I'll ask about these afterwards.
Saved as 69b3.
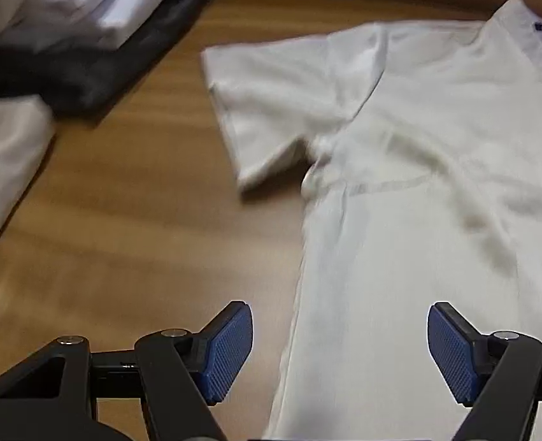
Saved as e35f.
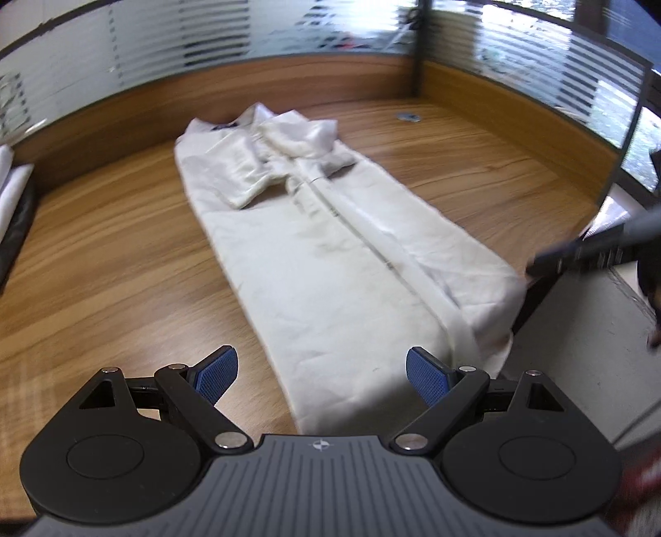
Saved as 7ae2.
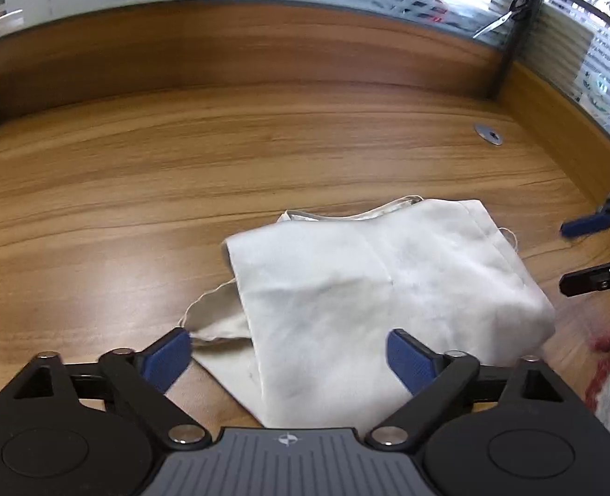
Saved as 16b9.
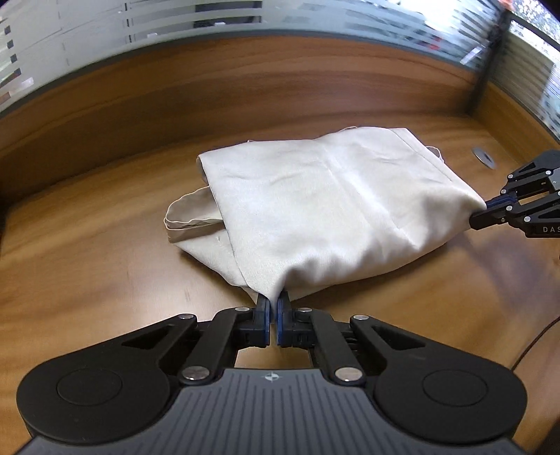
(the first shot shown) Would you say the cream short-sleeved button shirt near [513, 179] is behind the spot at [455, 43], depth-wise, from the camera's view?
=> No
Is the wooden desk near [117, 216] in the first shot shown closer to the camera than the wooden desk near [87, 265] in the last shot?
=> No
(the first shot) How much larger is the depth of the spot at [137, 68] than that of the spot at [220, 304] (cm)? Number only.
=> 15.0
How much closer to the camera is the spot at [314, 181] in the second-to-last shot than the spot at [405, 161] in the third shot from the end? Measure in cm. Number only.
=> 8.4
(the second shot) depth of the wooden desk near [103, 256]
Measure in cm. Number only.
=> 29.3
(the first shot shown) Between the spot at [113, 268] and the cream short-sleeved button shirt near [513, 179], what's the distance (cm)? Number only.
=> 28.7
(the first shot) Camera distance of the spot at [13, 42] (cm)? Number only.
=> 39.9
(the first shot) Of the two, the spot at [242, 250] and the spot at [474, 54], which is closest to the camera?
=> spot at [242, 250]
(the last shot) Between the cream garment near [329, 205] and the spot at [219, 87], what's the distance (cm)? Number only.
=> 19.7
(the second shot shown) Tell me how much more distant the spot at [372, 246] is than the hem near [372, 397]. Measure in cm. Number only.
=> 10.2
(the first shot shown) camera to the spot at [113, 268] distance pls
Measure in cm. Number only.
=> 30.1
